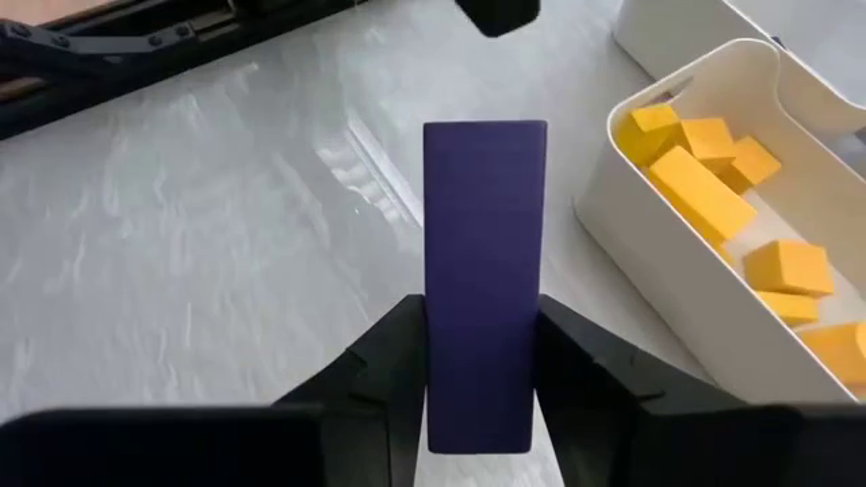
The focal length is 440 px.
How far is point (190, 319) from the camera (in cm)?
26.6
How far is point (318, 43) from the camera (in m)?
0.36
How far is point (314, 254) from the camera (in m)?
0.29
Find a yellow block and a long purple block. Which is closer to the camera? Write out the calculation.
Yellow block: pixel (704, 176), depth ≈ 26.5 cm
Long purple block: pixel (483, 232), depth ≈ 9.2 cm
Comparison: 9.2 < 26.5
Answer: long purple block
